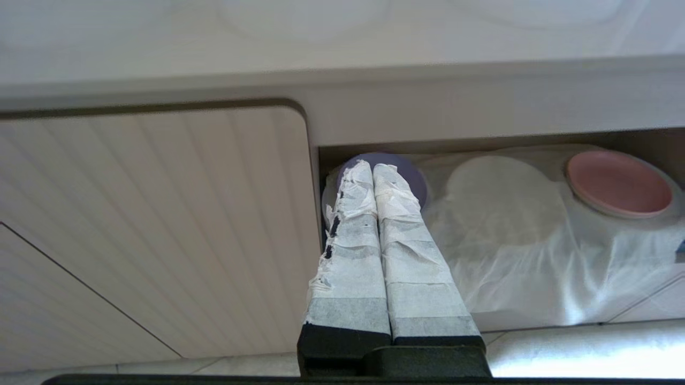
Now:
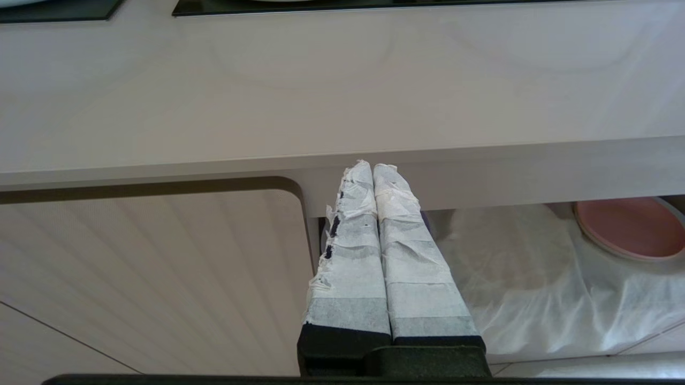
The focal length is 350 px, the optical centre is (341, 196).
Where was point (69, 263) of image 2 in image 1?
[87, 194]
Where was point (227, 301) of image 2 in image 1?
[234, 241]
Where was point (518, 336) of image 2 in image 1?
[512, 291]
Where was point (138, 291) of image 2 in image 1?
[150, 228]
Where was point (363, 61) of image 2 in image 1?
[363, 2]
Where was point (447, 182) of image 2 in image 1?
[441, 105]
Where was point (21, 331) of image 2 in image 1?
[38, 276]
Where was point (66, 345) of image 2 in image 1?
[78, 295]
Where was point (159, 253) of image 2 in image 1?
[172, 182]
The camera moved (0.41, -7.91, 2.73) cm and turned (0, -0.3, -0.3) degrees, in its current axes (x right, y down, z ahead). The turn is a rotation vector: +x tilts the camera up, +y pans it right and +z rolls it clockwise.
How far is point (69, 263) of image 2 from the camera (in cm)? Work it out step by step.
In image 1: (87, 194)
Lens distortion: small
With the camera's turn undone = (87, 194) rotated by (0, 0.3, 0.3) degrees = (90, 193)
Parallax in y = 193 - 263 = -70 px
Pixels from centre = 193 - 196 = -3 px
Depth = (focal length × move down - pixels from centre × move ahead) / parallax = (350 × (-7.91) - (-3) × 2.73) / (-70) = (-2768.5 - (-8.19)) / (-70) = -2760.31 / (-70) = 39.4 cm
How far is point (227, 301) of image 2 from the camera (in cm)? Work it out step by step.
In image 1: (234, 241)
Lens distortion: small
With the camera's turn undone = (234, 241) rotated by (0, 0.3, 0.3) degrees = (236, 240)
Parallax in y = 240 - 301 = -61 px
Pixels from centre = 240 - 196 = 44 px
Depth = (focal length × move down - pixels from centre × move ahead) / parallax = (350 × (-7.91) - 44 × 2.73) / (-61) = (-2768.5 - 120.12) / (-61) = -2888.62 / (-61) = 47.4 cm
